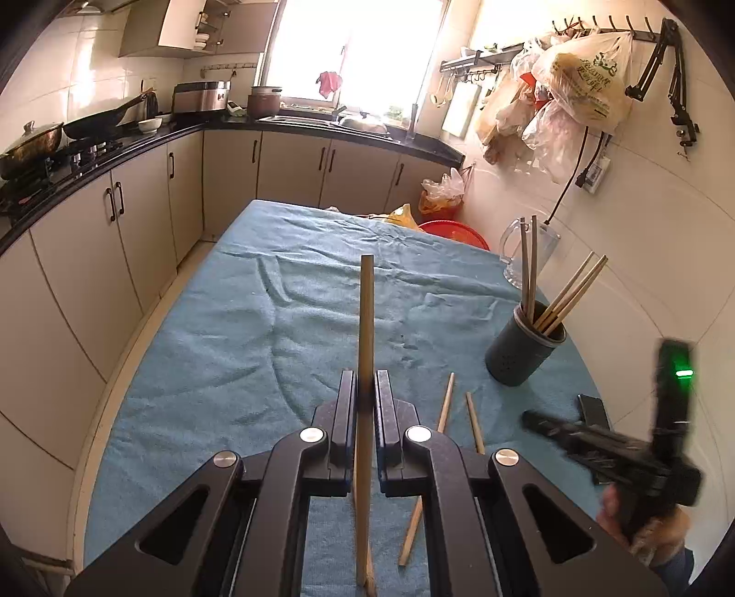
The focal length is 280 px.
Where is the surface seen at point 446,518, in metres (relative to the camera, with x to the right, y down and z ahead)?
(0.016, 0.043, 0.043)

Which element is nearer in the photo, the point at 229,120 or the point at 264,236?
the point at 264,236

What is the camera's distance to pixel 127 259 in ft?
2.658

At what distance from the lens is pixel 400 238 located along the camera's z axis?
587 millimetres

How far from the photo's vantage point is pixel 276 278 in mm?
394

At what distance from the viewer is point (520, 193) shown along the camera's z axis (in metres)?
0.857

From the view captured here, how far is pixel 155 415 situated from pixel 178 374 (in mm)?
54

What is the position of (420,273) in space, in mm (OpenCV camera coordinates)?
(99, -60, 506)

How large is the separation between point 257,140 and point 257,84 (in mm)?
697

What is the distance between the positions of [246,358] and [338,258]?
249 millimetres

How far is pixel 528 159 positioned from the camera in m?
0.800

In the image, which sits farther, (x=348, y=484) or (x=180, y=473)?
(x=180, y=473)

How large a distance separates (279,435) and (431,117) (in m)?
1.999

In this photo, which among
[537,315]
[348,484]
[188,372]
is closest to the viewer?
[348,484]

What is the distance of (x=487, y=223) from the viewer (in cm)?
107.7

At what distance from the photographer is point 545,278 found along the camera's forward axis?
72.3 cm

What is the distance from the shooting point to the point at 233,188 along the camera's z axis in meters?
1.386

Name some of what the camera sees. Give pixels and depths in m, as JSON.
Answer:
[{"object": "blue-covered bench", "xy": [229, 321], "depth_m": 0.314}, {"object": "holder", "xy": [524, 350], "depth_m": 0.310}]
